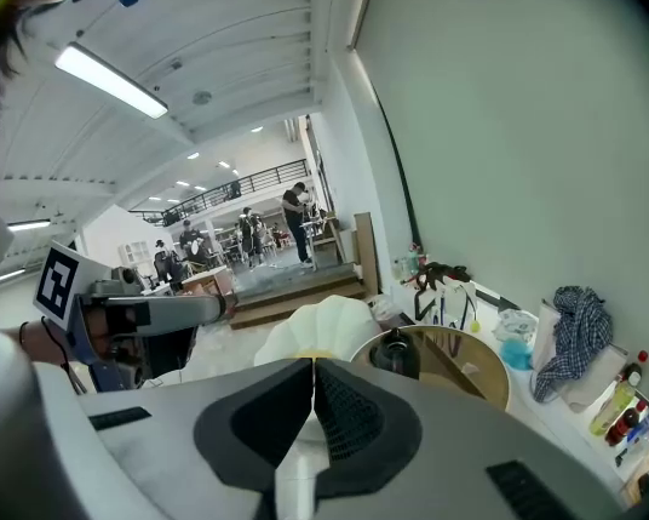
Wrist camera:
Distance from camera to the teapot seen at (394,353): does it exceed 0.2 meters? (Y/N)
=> Y
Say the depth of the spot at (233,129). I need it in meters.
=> around 2.15 meters
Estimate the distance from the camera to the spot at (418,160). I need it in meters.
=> around 1.13 meters
